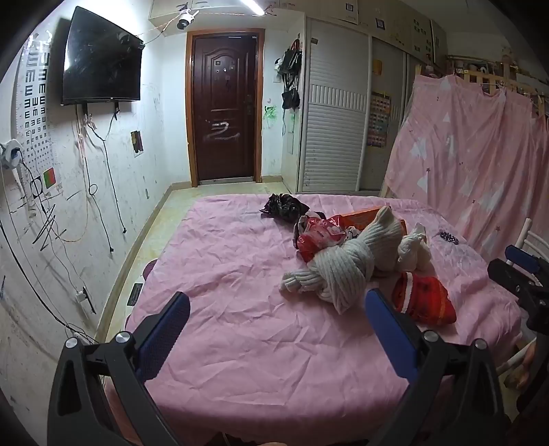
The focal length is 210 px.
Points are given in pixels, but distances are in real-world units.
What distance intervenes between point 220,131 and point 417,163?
2.17 m

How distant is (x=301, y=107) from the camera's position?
1721mm

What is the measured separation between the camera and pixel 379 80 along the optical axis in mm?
1671

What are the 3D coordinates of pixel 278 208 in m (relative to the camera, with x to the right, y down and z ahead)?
(0.004, -0.041, 0.337)

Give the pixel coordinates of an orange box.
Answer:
(372,218)

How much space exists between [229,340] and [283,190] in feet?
7.80

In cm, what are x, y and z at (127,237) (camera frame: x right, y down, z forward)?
(-107.4, 2.7, 125.0)

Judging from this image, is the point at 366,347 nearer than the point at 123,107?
Yes

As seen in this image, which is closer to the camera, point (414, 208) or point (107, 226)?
point (414, 208)

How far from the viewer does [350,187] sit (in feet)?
7.60

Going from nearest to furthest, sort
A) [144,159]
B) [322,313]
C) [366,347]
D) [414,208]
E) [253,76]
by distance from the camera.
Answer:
1. [366,347]
2. [322,313]
3. [414,208]
4. [144,159]
5. [253,76]

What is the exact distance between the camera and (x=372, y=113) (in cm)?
189.0

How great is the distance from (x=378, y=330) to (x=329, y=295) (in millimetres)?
106

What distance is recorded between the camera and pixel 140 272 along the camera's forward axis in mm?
1233

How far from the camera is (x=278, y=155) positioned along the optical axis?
2.55 meters

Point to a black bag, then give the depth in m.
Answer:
(282, 206), 0.340 m

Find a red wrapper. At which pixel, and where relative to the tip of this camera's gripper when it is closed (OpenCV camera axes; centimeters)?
[317, 237], offset (4.2, -3.1, 8.1)

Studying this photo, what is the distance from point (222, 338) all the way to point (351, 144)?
229.6cm

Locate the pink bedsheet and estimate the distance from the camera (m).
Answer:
[240, 274], 0.240 m

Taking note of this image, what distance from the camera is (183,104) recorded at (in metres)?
1.95

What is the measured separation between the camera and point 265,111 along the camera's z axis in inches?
86.95
